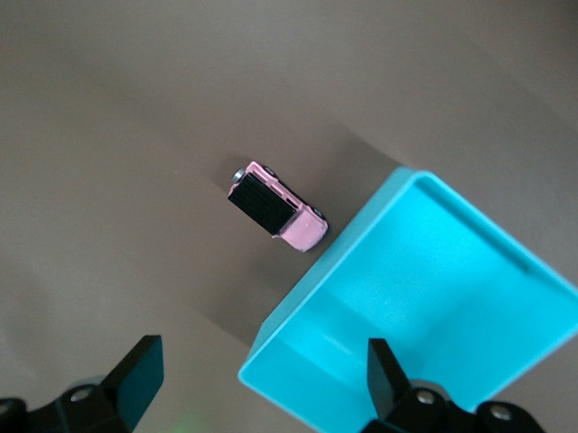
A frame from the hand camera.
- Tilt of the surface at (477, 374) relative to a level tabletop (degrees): 85
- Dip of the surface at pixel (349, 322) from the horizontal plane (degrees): 0
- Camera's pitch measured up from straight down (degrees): 18
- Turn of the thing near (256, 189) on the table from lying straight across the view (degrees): 40
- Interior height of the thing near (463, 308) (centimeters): 9.8
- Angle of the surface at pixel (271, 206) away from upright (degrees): 88
